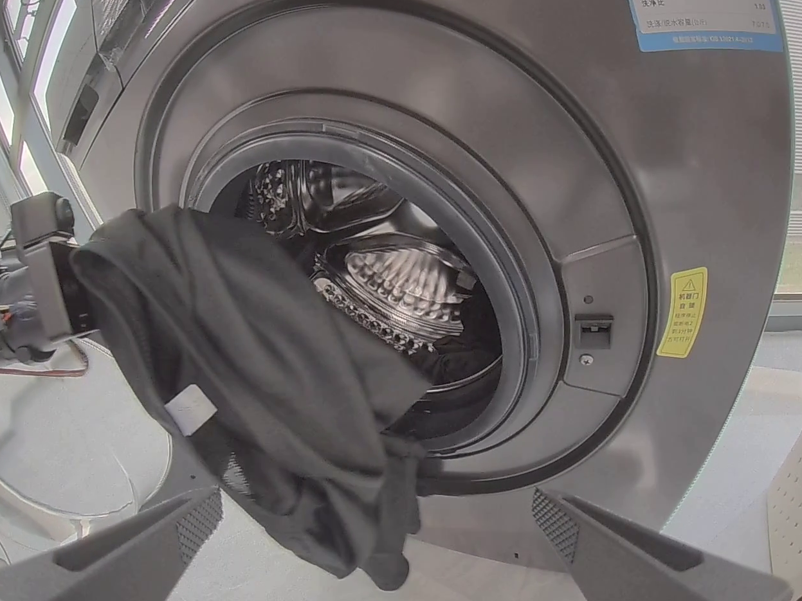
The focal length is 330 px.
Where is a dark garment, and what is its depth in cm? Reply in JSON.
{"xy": [198, 298], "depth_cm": 16.6}
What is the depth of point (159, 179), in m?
0.252
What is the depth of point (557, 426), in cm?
22.3
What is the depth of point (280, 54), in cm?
14.6
